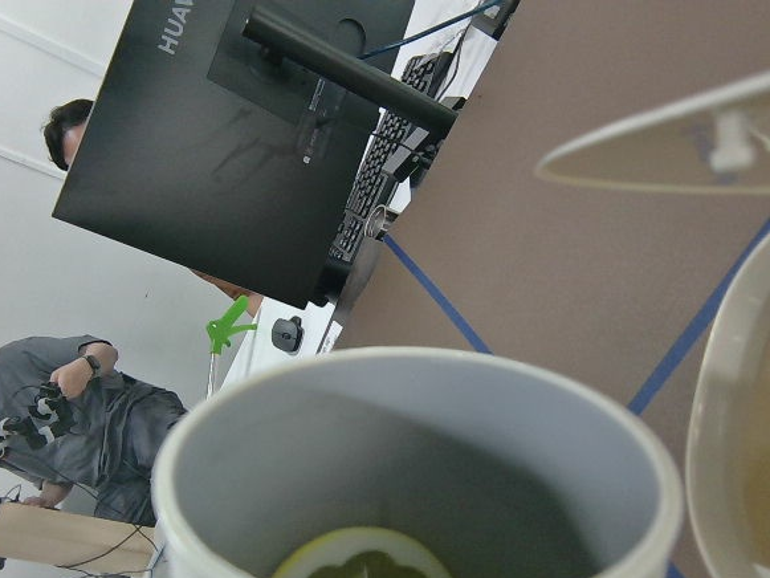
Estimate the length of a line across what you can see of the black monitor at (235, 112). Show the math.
Real span ≈ 31.2 cm
Endpoints: (108, 70), (360, 155)
Span in pixels = √((360 − 108)² + (155 − 70)²) = 266 px
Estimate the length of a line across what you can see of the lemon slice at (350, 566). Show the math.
Real span ≈ 3.9 cm
Endpoints: (284, 561), (449, 574)
Span in pixels = √((449 − 284)² + (574 − 561)²) = 166 px
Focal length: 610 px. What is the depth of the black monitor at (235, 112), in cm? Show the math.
Distance = focal length × real span / span in pixels = 610 × 31.2 / 266 = 71.5 cm
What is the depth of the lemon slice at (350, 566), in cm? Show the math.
Distance = focal length × real span / span in pixels = 610 × 3.9 / 166 = 14.3 cm
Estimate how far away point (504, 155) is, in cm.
56.3
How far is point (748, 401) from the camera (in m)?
0.176
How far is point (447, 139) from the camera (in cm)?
66.9
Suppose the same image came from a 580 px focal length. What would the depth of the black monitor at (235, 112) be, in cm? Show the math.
Distance = focal length × real span / span in pixels = 580 × 31.2 / 266 = 68.0 cm
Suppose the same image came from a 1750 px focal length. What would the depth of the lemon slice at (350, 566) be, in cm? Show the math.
Distance = focal length × real span / span in pixels = 1750 × 3.9 / 166 = 41.1 cm
